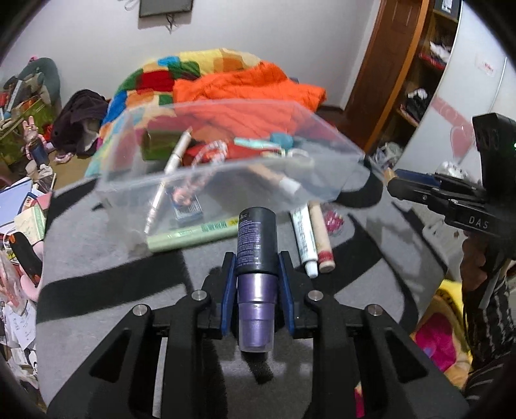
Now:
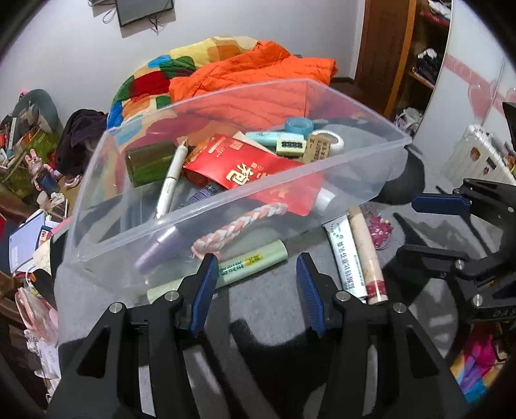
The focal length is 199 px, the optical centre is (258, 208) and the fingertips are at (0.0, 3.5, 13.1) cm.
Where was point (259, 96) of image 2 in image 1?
[252, 112]
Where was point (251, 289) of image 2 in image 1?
[229, 246]
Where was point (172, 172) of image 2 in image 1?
[178, 151]
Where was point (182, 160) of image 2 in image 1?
[186, 144]
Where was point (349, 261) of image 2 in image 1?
[305, 234]
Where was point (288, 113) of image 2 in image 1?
[273, 130]
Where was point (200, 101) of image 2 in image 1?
[200, 107]
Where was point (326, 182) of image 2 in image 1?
[293, 174]
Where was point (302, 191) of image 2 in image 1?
[275, 176]
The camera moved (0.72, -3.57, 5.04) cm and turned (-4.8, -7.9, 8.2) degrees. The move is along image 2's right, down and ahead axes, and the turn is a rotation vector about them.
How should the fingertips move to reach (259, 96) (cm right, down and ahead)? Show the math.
Same point in image 1: (252, 112)
Lens distortion: too large to triangulate
Depth by eye ≈ 20.8 cm
Right of the camera ≈ 0.1 cm
Down from the camera ≈ -13.2 cm
Offset = (right, down, depth) − fingertips = (0.1, -13.2, 20.8) − (0.0, 3.5, 13.1) = (0.1, -16.7, 7.7) cm
If I closed now, would that point be between the fingertips? no
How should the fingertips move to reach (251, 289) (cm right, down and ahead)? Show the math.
Same point in image 1: (229, 246)
Lens distortion: small
With the camera's turn undone = (229, 246) rotated by (4.8, 7.9, -8.2) degrees = (261, 230)
Disparity in y = 230 − 289 = -59 px
Pixels from centre = 230 − 208 = 22 px
Depth = (focal length × move down − pixels from centre × move ahead) ÷ disparity = (199 × (-3.57) − 22 × 5.04) ÷ (-59) = (-710.43 − 110.88) ÷ (-59) = -821.31 ÷ (-59) = 13.9 cm
Right of the camera ≈ -0.5 cm
Down from the camera ≈ 6.1 cm
Offset = (right, down, depth) − fingertips = (-0.5, 6.1, 13.9) − (0.0, 3.5, 13.1) = (-0.5, 2.6, 0.8) cm
If I closed now, would that point be between the fingertips? no
